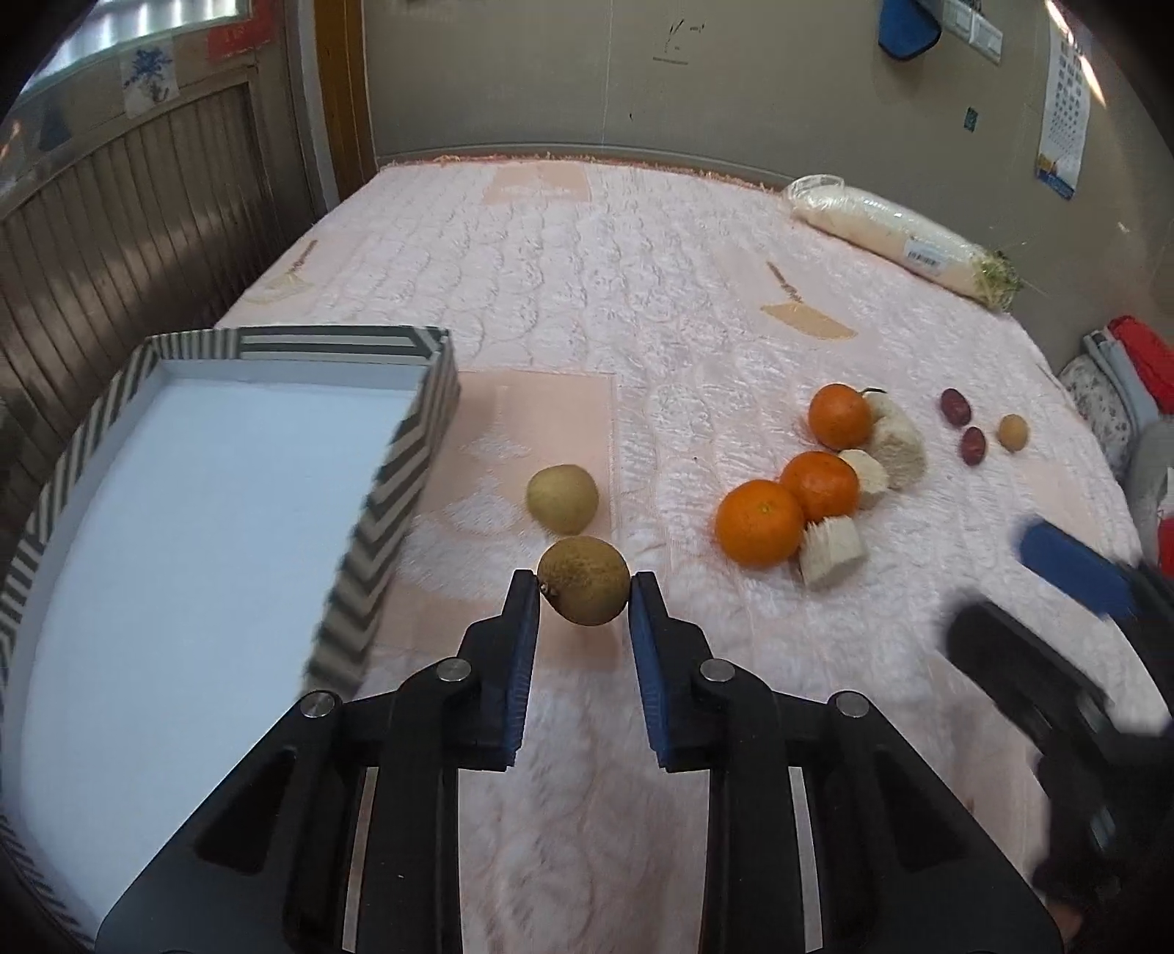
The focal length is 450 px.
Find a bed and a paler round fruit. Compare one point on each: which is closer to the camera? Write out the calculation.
Bed: at (661, 309), depth ≈ 25.5 cm
Paler round fruit: at (562, 500), depth ≈ 15.3 cm
Compare the depths: 15.3 < 25.5
Closer to the camera: paler round fruit
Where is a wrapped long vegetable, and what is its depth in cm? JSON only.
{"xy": [896, 239], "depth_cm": 34.1}
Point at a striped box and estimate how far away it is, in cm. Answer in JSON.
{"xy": [382, 507], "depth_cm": 13.2}
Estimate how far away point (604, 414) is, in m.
0.199
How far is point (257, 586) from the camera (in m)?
0.136
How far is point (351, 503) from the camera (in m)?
0.161
